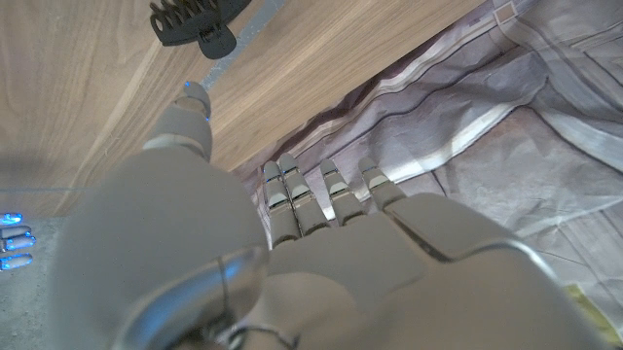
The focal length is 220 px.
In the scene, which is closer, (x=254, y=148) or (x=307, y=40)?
(x=307, y=40)

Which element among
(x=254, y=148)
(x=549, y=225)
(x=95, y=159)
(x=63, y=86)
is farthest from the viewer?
(x=254, y=148)

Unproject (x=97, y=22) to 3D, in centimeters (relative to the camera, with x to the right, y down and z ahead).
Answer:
(-20.9, -14.5, 21.8)

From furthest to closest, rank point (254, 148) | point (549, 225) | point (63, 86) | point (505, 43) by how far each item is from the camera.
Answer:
point (254, 148)
point (505, 43)
point (549, 225)
point (63, 86)

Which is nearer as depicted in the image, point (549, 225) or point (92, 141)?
point (549, 225)

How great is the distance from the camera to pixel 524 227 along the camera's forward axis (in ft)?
1.075

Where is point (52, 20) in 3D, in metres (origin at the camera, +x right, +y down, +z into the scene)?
(-0.240, -0.138, 0.206)

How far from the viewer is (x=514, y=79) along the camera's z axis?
1.093 ft

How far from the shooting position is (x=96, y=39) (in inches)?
9.12

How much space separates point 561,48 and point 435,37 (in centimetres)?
16.8

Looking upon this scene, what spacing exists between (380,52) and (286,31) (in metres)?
0.190

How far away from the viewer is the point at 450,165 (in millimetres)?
387

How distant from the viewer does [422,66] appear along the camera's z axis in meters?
0.427

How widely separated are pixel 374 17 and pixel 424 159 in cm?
23.6

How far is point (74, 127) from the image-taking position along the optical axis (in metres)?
0.337

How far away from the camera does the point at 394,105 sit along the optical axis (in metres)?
0.442

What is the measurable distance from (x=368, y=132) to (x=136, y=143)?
457mm

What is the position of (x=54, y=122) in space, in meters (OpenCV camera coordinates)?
(-0.366, -0.076, 0.316)

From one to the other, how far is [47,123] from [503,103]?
2.225ft

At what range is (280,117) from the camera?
1.619 feet

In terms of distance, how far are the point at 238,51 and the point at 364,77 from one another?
0.866 ft

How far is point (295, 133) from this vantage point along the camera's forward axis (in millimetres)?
564

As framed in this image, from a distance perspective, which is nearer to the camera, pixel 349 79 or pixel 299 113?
pixel 349 79
